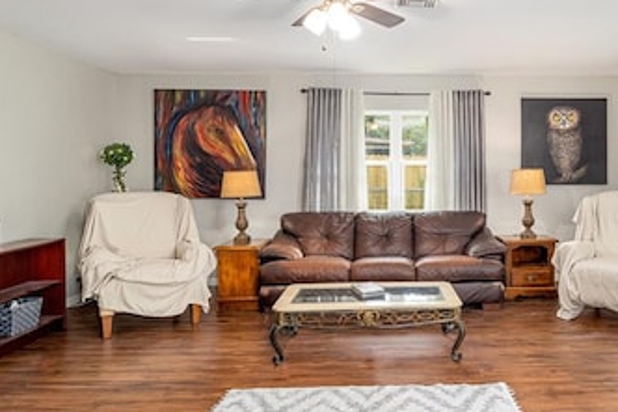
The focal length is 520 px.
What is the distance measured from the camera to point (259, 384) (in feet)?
10.9

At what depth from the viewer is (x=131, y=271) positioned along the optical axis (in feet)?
15.0

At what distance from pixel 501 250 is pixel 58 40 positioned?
4.30 meters

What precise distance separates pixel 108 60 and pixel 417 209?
11.5 feet

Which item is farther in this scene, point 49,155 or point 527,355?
point 49,155

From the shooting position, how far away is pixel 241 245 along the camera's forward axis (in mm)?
5401

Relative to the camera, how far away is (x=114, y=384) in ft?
11.5

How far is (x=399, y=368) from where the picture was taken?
3.42 meters

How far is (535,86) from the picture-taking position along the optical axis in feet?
18.3

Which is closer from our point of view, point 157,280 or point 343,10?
point 343,10

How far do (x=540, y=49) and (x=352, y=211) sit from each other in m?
2.58

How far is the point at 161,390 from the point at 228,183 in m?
2.47

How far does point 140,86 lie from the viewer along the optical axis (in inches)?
243

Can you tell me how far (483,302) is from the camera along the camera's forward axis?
4.75m

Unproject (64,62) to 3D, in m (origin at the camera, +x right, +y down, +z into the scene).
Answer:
(-2.21, -1.35, 5.36)

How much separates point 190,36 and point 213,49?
1.44 feet

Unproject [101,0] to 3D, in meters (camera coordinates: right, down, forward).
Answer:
(-1.29, -1.33, 3.63)

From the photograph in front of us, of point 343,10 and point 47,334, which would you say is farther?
point 47,334

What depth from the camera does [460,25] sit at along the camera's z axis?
3.79 m

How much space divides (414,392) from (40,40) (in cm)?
413

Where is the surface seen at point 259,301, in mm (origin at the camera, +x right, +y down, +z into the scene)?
(-406, 875, 5129)

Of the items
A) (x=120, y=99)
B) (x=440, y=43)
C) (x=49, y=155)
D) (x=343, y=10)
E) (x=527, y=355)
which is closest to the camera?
(x=343, y=10)

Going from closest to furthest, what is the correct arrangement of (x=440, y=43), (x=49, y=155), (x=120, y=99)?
(x=440, y=43), (x=49, y=155), (x=120, y=99)
